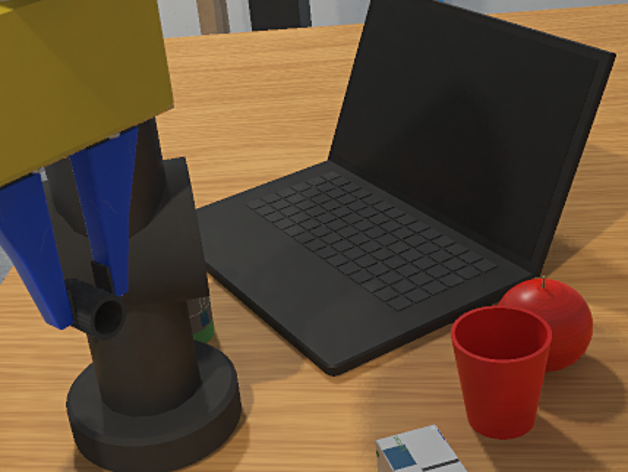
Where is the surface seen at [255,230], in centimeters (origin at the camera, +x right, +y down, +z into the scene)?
(-5.9, -0.5, 104.3)

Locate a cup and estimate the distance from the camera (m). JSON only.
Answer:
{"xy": [496, 383], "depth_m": 0.730}

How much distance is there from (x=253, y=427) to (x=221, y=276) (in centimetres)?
21.2

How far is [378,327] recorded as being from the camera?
0.878 metres

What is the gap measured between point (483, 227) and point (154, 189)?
39.8 cm

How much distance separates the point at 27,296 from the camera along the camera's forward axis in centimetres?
99.4

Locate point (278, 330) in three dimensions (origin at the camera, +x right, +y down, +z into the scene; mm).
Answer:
(-30, 82, 898)

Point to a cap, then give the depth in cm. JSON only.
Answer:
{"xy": [88, 305], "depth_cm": 38.6}

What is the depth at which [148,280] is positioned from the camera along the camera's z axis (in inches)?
27.43

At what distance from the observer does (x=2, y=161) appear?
0.329 meters

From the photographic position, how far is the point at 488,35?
98.3 centimetres

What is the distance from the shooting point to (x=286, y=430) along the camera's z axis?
791mm

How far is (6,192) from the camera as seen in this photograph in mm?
349

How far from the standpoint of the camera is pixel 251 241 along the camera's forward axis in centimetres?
102.6
